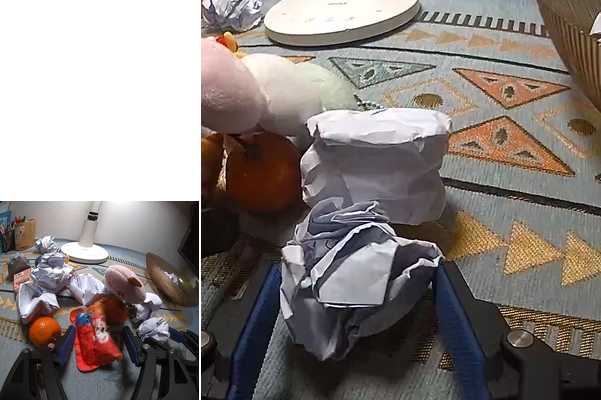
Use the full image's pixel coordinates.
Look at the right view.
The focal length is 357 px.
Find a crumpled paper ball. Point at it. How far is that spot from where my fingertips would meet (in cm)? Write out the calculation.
Where the fingertips would meet: at (356, 277), depth ≈ 12.9 cm
Crumpled paper ball: at (350, 284), depth ≈ 9.9 cm
Ahead = object depth - fingertip depth = 9.9 - 12.9 = -3.0 cm
Right of the fingertips ≈ -0.2 cm
Down from the fingertips ≈ -0.6 cm
Distance = sqrt(ahead^2 + right^2 + down^2) = sqrt((-3.0)^2 + (-0.2)^2 + (-0.6)^2) = 3.1 cm
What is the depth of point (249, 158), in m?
0.158
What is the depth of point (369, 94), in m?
0.233
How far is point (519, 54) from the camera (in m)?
0.246
